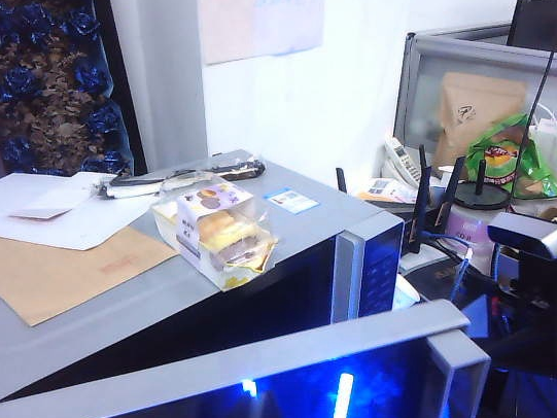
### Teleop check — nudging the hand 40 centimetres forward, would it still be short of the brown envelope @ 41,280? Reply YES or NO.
NO

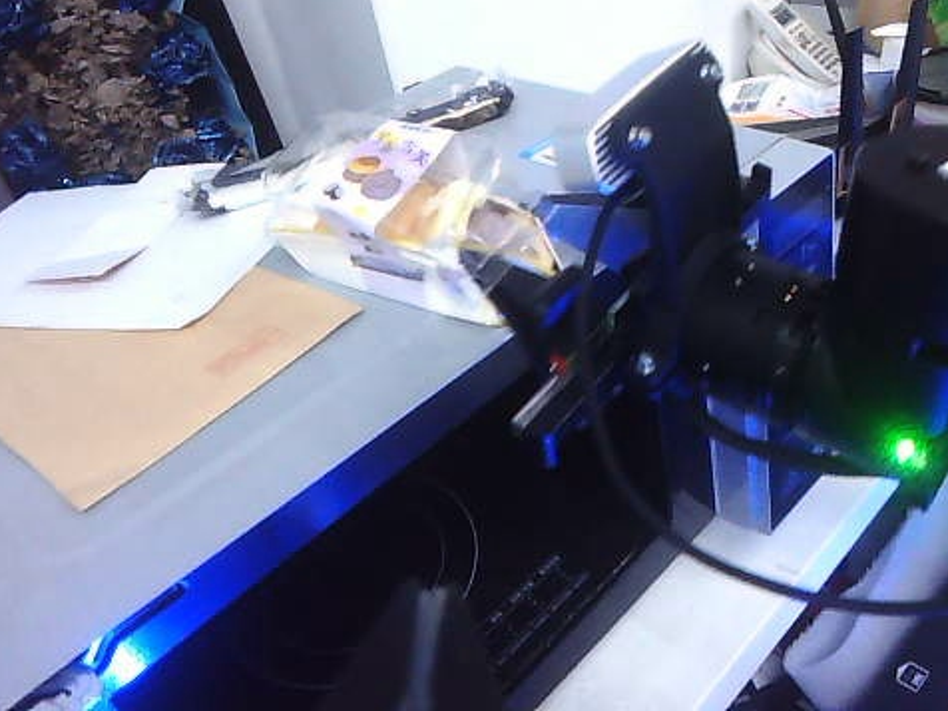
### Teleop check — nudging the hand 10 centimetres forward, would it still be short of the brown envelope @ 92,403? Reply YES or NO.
YES

